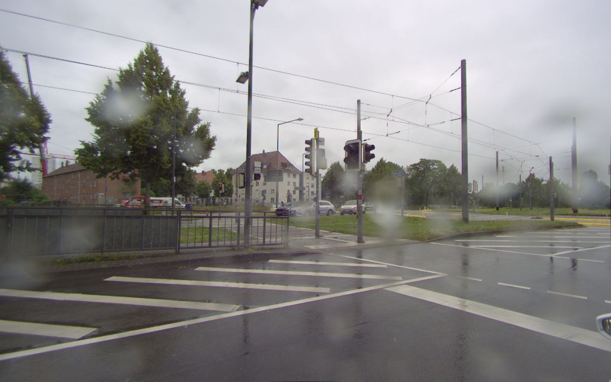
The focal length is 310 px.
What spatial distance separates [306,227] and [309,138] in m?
5.10

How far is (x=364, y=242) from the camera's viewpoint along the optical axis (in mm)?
9672

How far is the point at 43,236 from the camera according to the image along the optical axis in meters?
5.88

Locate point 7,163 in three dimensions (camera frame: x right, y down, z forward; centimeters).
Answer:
(-2323, -222, 2420)

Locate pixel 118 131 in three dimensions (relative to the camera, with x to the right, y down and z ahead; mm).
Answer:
(-16262, -5110, 26882)

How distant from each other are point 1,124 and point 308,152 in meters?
23.1

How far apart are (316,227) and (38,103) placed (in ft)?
80.0

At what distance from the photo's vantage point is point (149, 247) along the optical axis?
6.78m

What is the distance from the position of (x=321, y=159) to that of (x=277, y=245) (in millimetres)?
4926

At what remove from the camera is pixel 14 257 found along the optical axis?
5.69 m

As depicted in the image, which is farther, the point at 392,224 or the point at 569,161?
the point at 569,161

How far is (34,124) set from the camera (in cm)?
2249

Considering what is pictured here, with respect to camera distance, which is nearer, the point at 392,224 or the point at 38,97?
the point at 392,224

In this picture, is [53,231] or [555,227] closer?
[53,231]

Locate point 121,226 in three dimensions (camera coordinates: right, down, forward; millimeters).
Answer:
(-3895, 662, 6535)

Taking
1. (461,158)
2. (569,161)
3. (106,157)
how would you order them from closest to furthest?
1. (461,158)
2. (106,157)
3. (569,161)

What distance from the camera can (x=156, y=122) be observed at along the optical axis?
25110mm

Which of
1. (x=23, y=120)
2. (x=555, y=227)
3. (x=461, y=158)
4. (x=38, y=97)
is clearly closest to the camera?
(x=555, y=227)

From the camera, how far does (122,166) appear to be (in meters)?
26.3

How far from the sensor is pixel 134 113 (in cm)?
2430

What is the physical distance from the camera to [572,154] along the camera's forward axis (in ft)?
96.0

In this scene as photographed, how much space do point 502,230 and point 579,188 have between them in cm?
8181

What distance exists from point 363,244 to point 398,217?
13274mm
